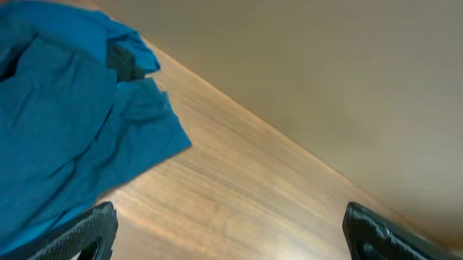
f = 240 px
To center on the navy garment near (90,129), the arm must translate left.
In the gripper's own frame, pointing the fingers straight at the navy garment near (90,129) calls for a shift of 23.2 centimetres left and 9.5 centimetres down.
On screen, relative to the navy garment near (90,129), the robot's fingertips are lower.
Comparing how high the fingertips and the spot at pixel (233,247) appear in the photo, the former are higher.
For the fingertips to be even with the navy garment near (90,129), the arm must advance 27.4 centimetres.
